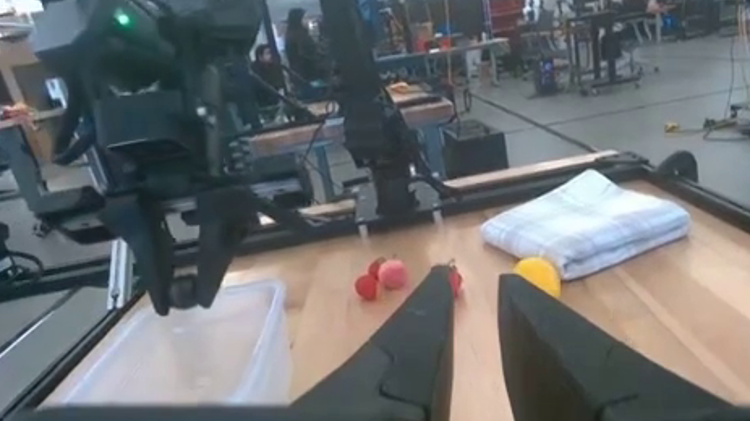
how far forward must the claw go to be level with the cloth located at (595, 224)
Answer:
393 mm
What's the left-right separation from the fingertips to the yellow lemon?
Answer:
right: 88 mm
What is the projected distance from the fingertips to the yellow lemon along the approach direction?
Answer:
320 mm
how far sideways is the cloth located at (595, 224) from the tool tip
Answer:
right: 152 mm
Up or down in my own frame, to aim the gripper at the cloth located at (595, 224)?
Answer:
down
